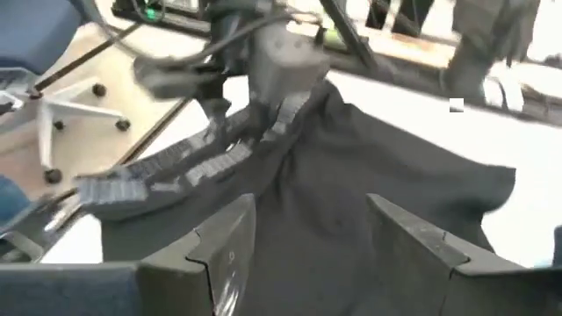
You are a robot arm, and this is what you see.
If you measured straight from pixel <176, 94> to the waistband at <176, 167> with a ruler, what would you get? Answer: 12.6 centimetres
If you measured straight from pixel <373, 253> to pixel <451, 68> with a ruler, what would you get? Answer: 31.7 centimetres
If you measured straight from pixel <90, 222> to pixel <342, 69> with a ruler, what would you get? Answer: 39.0 centimetres
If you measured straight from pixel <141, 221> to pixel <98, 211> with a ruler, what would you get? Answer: 4.2 centimetres
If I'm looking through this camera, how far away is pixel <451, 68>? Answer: 42.0 centimetres
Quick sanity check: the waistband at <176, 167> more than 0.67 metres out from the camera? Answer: no
